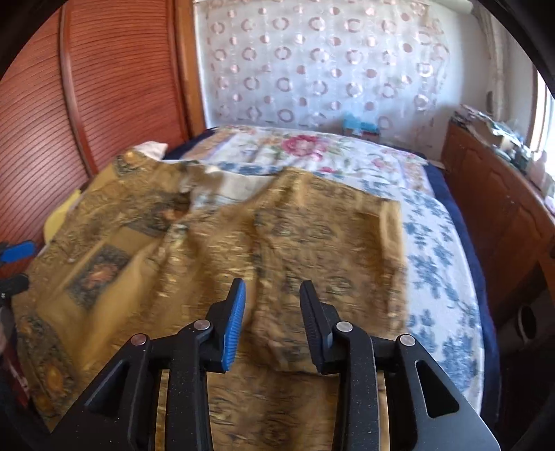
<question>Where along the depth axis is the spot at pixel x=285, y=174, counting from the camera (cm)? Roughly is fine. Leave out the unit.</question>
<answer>29</answer>
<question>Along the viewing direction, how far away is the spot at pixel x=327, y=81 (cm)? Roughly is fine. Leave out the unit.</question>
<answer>149</answer>
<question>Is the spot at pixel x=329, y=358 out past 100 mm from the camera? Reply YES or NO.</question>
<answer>NO.</answer>
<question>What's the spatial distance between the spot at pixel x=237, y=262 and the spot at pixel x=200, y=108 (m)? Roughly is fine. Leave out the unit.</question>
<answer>2.29</answer>
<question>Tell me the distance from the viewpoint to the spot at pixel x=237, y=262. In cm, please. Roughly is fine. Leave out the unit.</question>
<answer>19</answer>
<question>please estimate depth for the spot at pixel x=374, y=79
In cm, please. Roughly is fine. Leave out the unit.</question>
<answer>133</answer>
